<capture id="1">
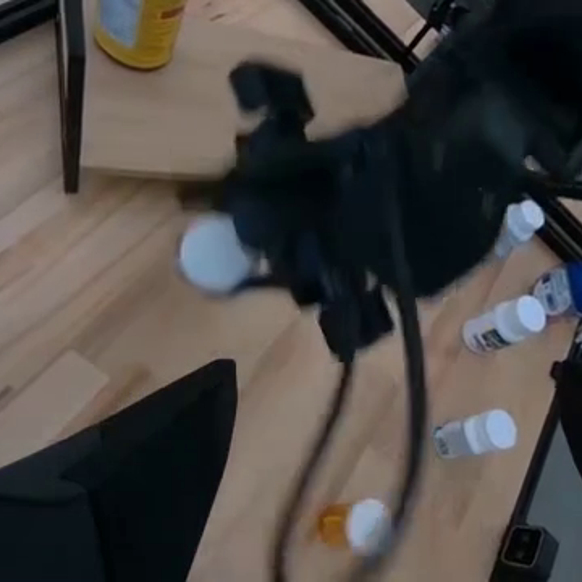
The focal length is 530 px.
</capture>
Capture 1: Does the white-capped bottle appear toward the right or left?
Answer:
right
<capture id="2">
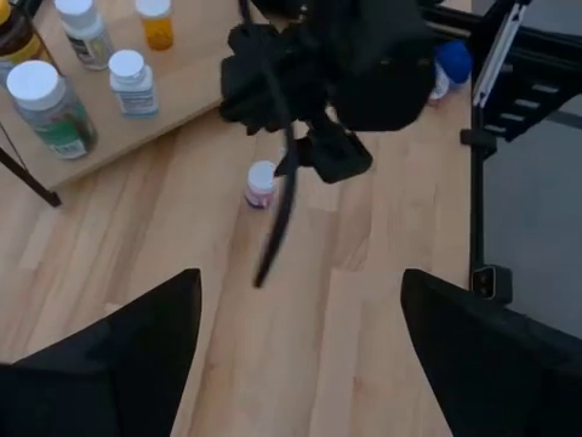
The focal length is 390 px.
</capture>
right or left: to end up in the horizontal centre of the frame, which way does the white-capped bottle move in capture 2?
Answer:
right
